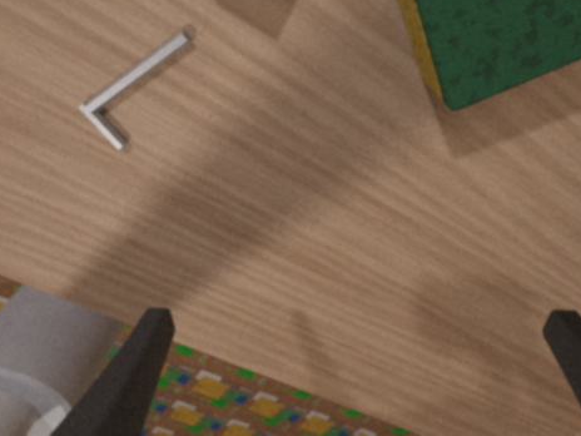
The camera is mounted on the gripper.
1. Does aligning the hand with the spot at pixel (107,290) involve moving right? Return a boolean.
false
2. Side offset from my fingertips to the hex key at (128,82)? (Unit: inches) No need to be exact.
3 inches left
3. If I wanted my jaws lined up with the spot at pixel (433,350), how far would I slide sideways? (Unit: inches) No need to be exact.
3 inches right
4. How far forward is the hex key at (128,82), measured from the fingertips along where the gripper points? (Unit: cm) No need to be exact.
around 8 centimeters
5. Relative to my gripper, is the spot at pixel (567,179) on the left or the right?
right
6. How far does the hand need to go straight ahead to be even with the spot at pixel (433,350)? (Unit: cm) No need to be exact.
around 9 centimeters
